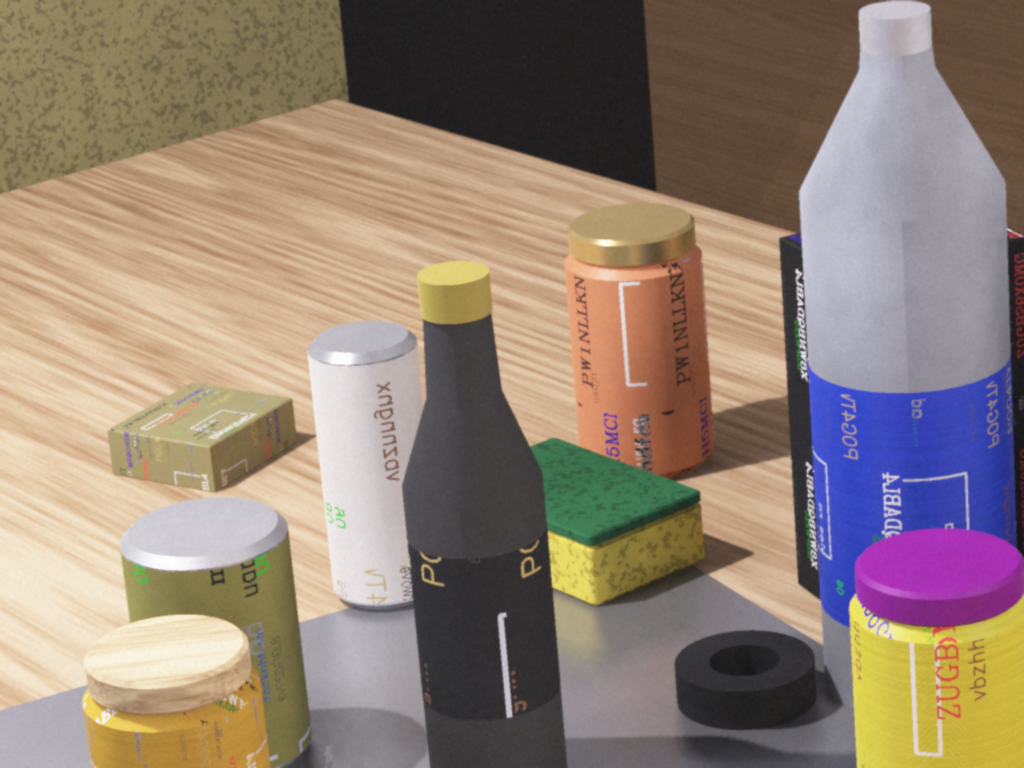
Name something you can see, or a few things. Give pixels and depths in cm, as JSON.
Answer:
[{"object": "bottle", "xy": [903, 319], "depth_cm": 139.8}]

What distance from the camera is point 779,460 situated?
5.770 feet

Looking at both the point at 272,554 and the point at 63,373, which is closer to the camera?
the point at 272,554

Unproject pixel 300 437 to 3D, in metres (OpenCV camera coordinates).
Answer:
(-0.118, 0.030, 1.847)

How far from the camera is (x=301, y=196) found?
2.270 m

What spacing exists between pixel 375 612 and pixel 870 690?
0.342 meters

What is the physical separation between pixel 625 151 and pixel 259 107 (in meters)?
1.713

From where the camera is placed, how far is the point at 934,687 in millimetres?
1330

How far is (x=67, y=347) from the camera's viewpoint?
2.019m

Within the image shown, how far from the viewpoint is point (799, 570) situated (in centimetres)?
160.3

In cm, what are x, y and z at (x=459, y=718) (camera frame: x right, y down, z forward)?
(-2.2, 14.3, 141.2)

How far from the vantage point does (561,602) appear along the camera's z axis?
1.611 metres

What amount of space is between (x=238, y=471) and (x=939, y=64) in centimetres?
384.9

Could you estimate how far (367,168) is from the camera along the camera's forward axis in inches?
91.32

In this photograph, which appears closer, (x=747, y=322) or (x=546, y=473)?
(x=546, y=473)

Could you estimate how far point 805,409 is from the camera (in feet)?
5.113

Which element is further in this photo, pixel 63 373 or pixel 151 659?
pixel 63 373

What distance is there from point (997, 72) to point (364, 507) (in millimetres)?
3971
